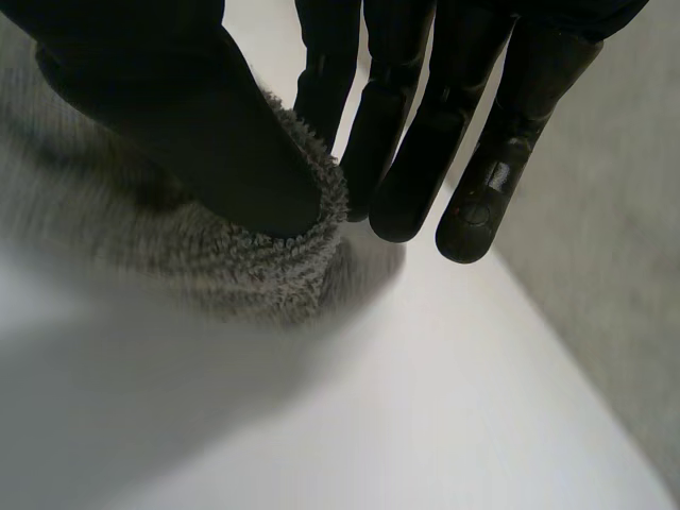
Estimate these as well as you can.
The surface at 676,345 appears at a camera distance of 50.3 cm.
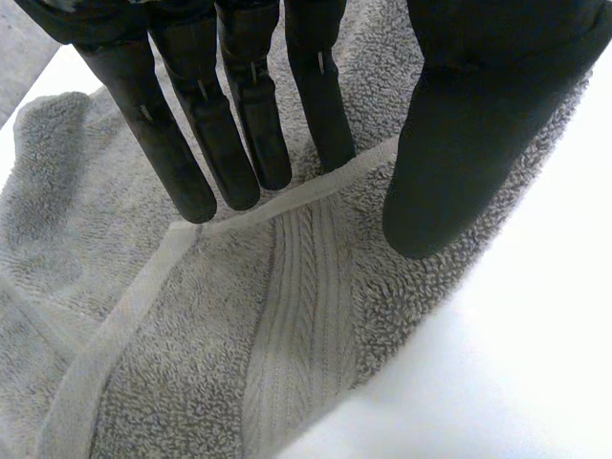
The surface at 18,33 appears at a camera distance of 51.2 cm.
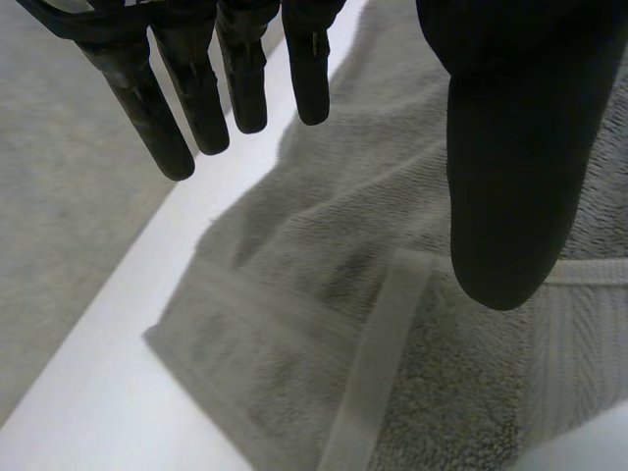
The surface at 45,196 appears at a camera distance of 51.3 cm.
